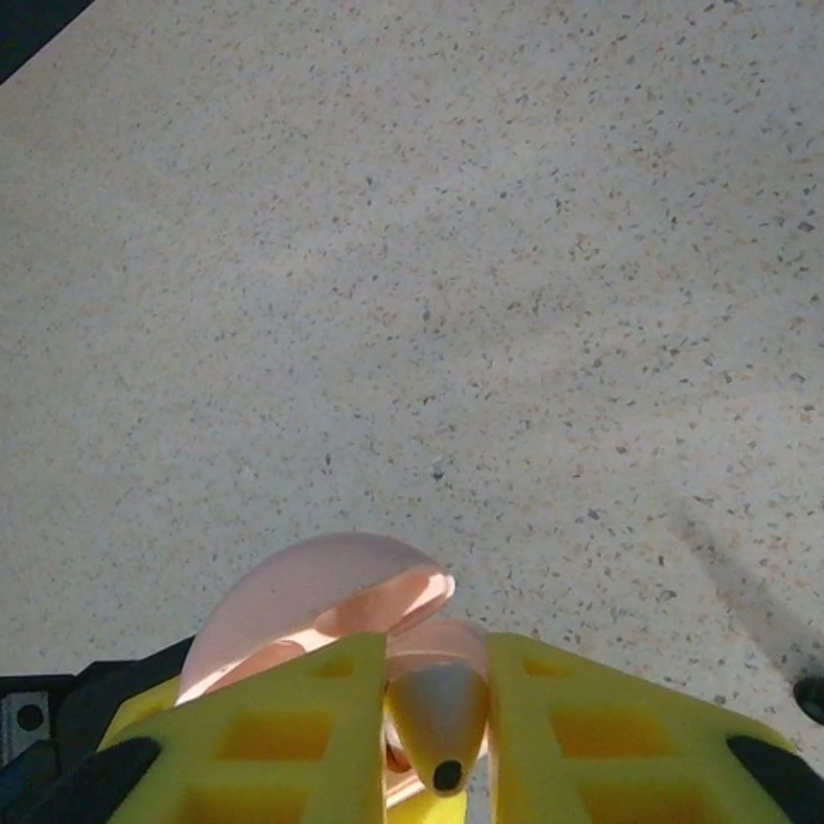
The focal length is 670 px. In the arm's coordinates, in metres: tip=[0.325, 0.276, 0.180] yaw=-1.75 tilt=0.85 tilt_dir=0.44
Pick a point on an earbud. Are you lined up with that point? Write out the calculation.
Earbud: pixel (438, 723)
Going straight down, the gripper lands at: (438, 668)
Error right in the picture ≈ 0.008 m
Error up in the picture ≈ -0.004 m
Picture right, in the arm's axes = (cos(yaw), sin(yaw)) = (cos(-1.75), sin(-1.75)) = (-0.178, -0.984)
Picture up, in the arm's axes = (-sin(yaw), cos(yaw)) = (0.984, -0.178)
Move = error right × picture right + error up × picture up = 0.008 × (-0.178, -0.984) + (-0.004) × (0.984, -0.178) = (-0.005, -0.007) m
Target = tip + move = (0.325, 0.276) + (-0.005, -0.007) = (0.320, 0.269) m
Distance to move = √((-0.005)² + (-0.007)²) = 0.009 m
Lined up (within 0.02 m)? 0.009 < 0.02, so yes
